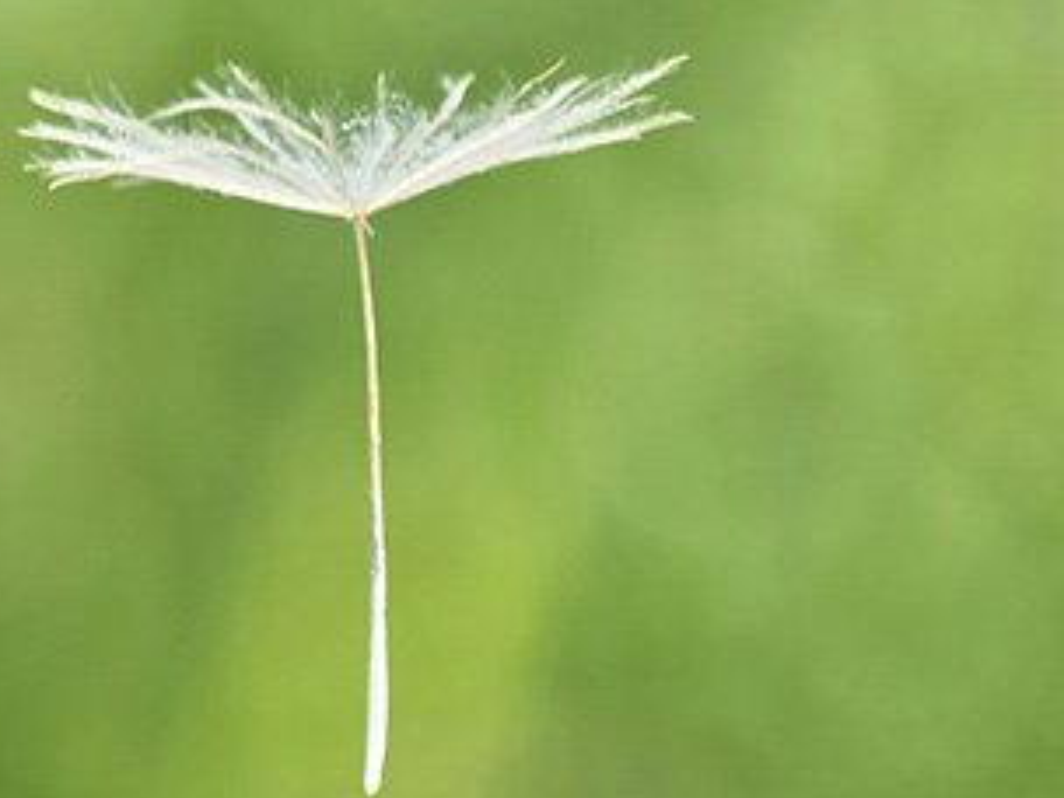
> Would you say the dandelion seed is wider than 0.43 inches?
yes
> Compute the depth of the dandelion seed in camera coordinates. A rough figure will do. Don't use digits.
four inches
